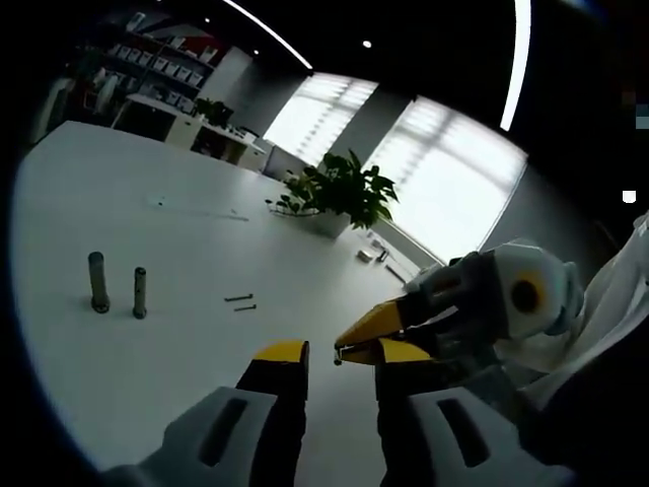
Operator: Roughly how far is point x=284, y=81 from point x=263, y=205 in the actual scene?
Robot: Around 15.9 feet
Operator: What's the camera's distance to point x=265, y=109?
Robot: Around 12.8 feet
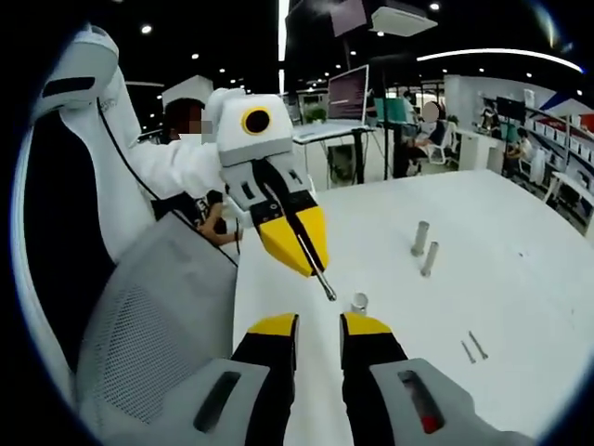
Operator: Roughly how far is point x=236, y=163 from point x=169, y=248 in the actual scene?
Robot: Around 0.6 feet
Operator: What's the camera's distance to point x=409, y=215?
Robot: Around 1.4 feet
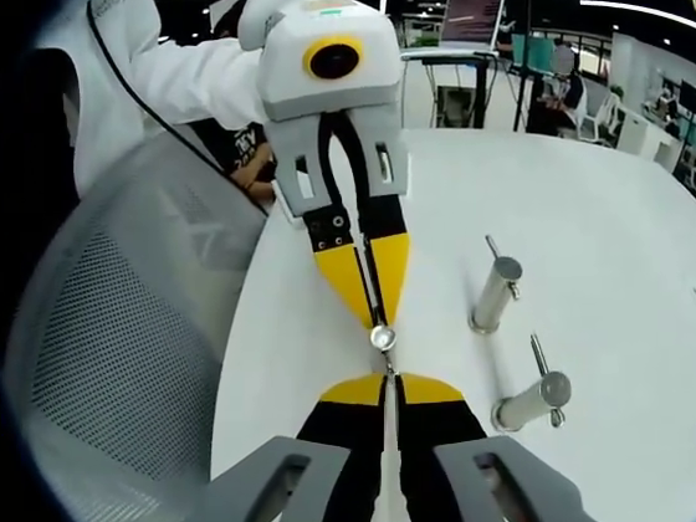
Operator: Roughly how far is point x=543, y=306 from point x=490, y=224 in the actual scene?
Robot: Around 0.4 feet
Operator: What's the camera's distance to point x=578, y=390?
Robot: Around 0.4 feet
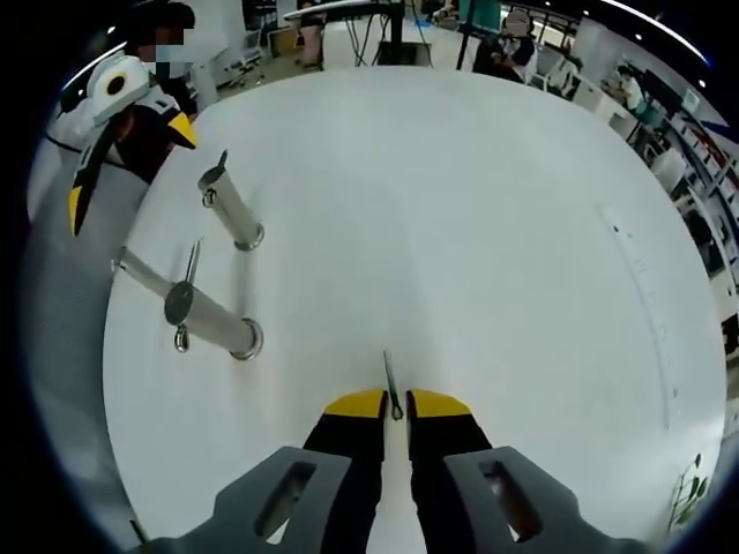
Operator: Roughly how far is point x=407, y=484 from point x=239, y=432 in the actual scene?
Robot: Around 0.3 feet
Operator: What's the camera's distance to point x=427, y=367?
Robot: Around 0.4 feet
